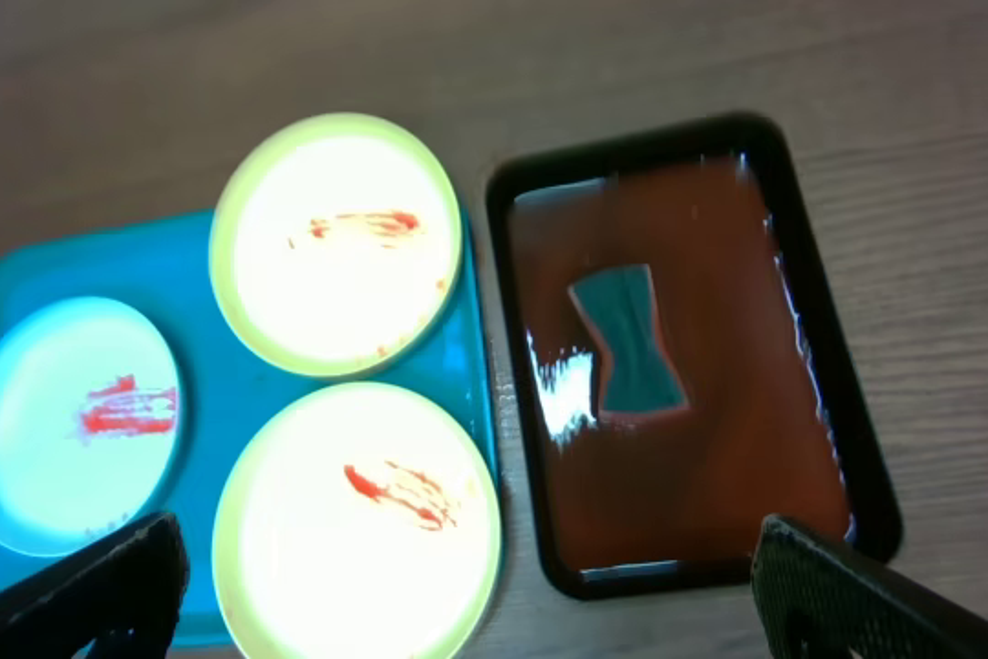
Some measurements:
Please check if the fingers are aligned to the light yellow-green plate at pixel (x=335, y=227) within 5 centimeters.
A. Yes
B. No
B
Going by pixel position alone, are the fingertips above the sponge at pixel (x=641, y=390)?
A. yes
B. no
B
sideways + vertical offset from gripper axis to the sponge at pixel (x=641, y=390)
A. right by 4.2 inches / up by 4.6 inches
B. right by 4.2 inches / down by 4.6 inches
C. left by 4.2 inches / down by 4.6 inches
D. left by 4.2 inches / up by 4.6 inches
B
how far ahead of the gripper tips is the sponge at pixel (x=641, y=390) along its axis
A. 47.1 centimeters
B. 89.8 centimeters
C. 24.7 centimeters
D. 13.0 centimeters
C
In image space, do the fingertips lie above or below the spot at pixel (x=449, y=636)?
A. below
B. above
B
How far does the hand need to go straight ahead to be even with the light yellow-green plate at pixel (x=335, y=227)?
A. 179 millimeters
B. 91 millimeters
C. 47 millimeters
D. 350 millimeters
D
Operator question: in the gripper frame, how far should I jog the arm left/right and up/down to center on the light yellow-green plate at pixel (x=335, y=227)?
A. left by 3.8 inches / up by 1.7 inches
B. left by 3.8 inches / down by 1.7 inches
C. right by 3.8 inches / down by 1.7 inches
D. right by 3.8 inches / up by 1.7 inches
B
